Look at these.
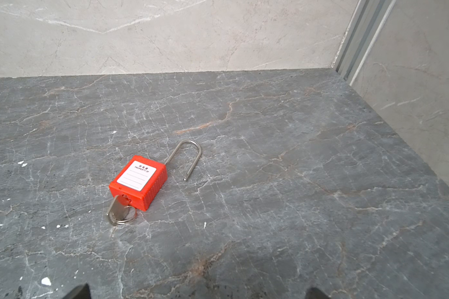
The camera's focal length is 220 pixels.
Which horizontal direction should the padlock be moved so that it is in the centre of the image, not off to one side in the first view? right
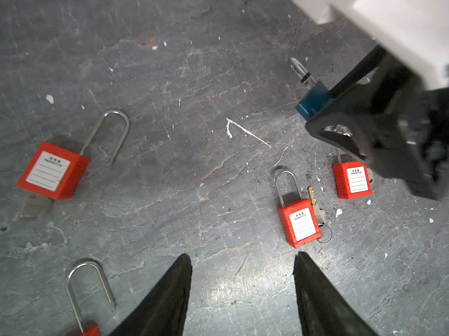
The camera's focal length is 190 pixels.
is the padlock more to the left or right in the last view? right
